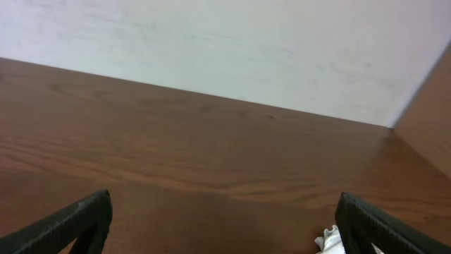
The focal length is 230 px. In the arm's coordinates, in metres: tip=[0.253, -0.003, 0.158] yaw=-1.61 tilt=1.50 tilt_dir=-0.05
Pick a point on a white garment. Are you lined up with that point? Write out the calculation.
White garment: at (329, 243)
Spot straight below the gripper: below the image
Offset right in the image ~ 0.137 m
Offset up in the image ~ 0.089 m
Image right, in the arm's axes = (cos(yaw), sin(yaw)) = (cos(-1.61), sin(-1.61)) = (-0.039, -0.999)
Image up, in the arm's axes = (-sin(yaw), cos(yaw)) = (0.999, -0.039)
Move = offset right * image right + offset up * image up = 0.137 * (-0.039, -0.999) + 0.089 * (0.999, -0.039) = (0.084, -0.140) m
New position = tip + move = (0.253, -0.003) + (0.084, -0.140) = (0.337, -0.143) m
Distance to move = sqrt(0.084**2 + (-0.140)**2) = 0.163 m
Lined up (within 0.02 m)? 0.163 >= 0.02, so no
